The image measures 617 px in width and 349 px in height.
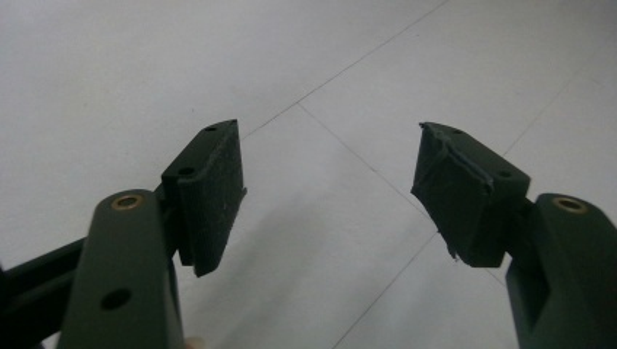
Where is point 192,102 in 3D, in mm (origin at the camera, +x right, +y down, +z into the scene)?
(-60, -37, 162)

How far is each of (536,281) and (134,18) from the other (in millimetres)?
230

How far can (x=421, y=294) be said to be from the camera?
4.84 inches

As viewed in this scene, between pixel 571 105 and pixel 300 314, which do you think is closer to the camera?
pixel 300 314

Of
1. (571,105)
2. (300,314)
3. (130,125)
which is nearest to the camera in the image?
(300,314)

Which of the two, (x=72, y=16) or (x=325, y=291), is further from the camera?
(x=72, y=16)

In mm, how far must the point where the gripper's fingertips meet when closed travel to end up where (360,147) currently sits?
52

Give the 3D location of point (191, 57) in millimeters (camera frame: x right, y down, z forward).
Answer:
(-66, -66, 177)

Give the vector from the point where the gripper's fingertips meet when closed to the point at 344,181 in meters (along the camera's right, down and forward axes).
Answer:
(0.012, 0.008, 0.037)

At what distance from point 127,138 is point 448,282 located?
156 mm

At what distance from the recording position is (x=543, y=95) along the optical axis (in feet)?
0.582

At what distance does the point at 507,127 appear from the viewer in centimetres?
16.5

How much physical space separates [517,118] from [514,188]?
0.118 meters

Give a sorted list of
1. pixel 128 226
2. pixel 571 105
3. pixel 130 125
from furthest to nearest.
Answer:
pixel 571 105, pixel 130 125, pixel 128 226

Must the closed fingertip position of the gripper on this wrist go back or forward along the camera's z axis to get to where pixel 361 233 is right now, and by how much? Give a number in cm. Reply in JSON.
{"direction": "forward", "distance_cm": 2.6}

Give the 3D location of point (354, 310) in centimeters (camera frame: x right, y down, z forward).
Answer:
(1.7, 5.1, 11.9)

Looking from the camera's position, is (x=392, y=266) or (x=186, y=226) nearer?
(x=186, y=226)

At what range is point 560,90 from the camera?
0.180 metres

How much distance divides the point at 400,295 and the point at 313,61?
13.0cm

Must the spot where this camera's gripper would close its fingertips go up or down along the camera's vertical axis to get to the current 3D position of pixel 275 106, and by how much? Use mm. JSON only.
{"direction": "up", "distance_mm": 31}

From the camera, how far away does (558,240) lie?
2.45 inches

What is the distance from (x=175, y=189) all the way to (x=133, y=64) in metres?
0.132

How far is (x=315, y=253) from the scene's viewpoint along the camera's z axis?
12.8cm

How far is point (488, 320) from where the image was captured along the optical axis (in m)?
0.120

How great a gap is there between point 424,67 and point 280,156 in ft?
0.336

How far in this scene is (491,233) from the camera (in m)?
0.080

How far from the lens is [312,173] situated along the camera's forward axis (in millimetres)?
146
